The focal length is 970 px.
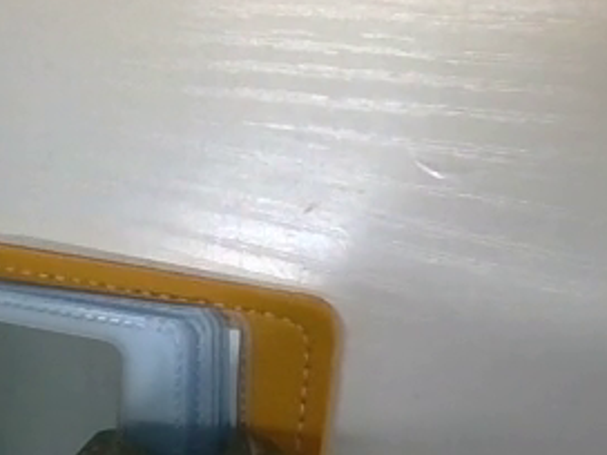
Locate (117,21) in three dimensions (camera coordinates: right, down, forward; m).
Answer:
(-0.028, -0.031, 0.145)

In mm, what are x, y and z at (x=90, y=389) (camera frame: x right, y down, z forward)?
(-35, 27, 154)

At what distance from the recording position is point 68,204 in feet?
0.506

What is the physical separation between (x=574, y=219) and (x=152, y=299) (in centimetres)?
6.4

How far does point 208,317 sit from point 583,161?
0.058 meters

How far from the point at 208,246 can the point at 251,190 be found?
0.011 m

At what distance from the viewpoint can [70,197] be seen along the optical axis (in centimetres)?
15.4

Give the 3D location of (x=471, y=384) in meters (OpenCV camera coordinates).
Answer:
(0.024, 0.023, 0.138)

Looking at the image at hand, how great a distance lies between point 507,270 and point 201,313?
4.6 cm

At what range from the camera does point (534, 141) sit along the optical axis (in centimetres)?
13.0

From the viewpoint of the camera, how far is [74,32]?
0.148 meters

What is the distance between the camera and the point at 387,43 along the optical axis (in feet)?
0.438

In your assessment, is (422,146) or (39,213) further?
(39,213)

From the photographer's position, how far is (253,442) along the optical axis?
135 millimetres

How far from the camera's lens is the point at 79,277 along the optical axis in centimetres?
15.6

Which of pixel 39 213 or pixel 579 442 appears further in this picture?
pixel 39 213

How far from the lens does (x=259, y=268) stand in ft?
0.477

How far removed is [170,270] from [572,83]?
64 mm

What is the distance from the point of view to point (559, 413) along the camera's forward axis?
0.443ft
